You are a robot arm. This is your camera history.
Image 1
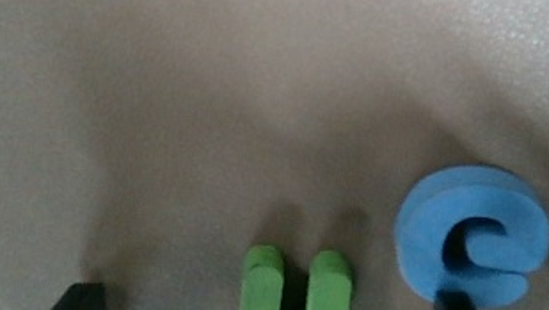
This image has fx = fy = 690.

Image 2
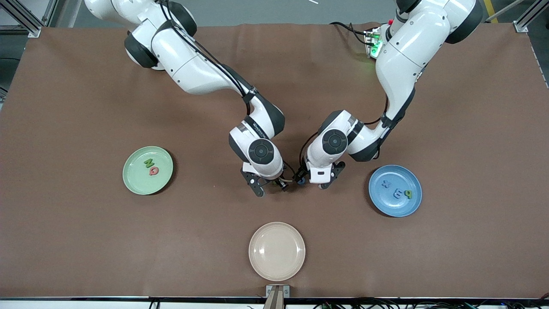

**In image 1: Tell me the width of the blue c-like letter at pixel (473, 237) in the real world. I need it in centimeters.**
3.0 centimetres

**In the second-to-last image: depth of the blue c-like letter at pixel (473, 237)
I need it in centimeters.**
13.6 centimetres

